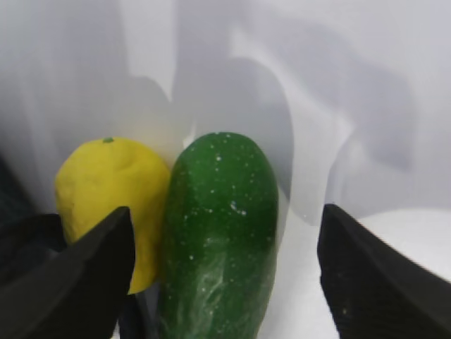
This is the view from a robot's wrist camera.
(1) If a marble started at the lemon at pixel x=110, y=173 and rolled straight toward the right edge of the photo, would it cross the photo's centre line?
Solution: Yes
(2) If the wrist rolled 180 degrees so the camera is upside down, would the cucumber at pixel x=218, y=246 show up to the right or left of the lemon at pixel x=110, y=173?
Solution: Left
